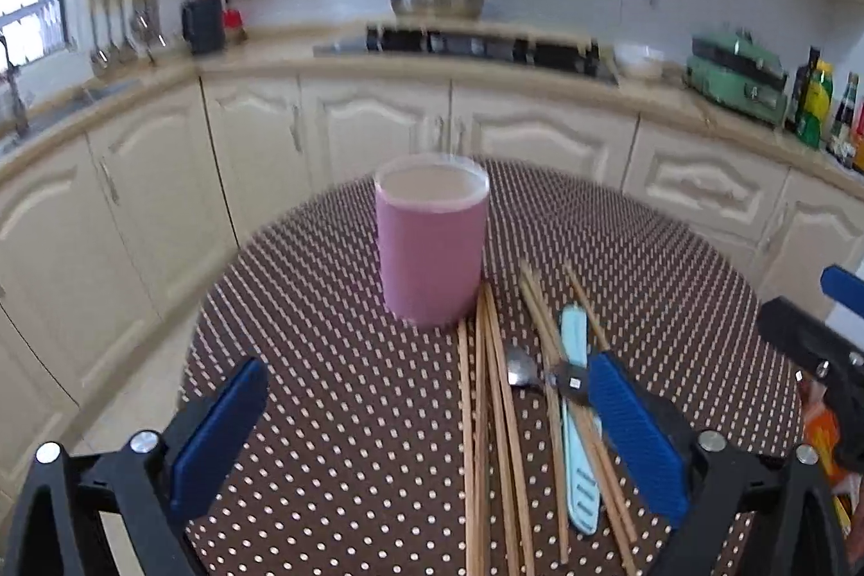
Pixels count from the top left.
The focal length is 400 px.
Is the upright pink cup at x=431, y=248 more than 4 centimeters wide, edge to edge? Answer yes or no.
Yes.
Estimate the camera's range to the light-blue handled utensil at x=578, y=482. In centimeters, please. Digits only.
19
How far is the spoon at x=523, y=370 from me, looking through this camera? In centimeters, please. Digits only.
27
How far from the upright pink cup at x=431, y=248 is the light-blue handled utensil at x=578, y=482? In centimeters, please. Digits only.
18
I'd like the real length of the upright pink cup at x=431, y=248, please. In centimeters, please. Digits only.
14
